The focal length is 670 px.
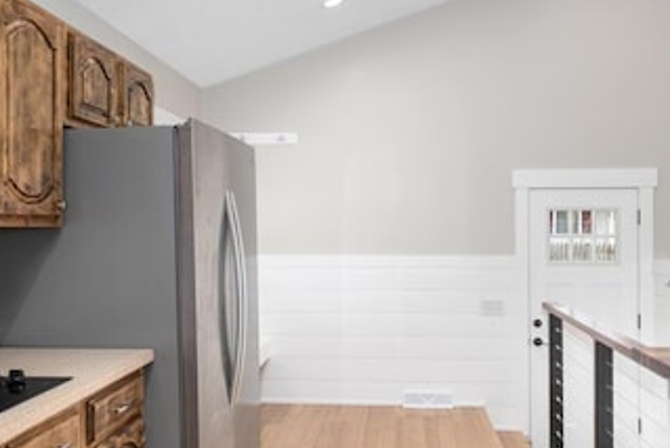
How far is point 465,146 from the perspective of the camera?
511cm

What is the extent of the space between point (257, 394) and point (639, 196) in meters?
3.32

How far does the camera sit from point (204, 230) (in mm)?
2597

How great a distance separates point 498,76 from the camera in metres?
5.11

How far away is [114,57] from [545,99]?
130 inches

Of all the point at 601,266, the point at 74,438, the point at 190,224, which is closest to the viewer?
the point at 74,438

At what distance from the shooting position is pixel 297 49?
16.7ft

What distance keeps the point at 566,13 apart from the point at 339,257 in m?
2.54

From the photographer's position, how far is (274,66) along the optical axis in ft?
17.3

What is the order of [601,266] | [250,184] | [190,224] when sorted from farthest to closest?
[601,266], [250,184], [190,224]

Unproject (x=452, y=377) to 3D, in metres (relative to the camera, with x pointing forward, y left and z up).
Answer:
(5.11, -0.91, -1.19)

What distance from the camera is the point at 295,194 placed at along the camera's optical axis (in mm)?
5246

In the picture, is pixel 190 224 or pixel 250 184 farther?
pixel 250 184

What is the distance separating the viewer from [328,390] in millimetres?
5214

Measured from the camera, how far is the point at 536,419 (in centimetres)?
496

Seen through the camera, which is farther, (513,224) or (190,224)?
(513,224)

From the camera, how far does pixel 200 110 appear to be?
5.27 m

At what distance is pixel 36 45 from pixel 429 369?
3699 mm

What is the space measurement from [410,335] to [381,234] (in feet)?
2.67

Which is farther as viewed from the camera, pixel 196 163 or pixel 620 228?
pixel 620 228

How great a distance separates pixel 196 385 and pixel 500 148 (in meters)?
3.36

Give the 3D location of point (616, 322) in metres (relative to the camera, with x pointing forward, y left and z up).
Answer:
(5.00, -2.14, -0.75)

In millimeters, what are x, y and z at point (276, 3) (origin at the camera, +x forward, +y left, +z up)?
(4119, 351, 1339)
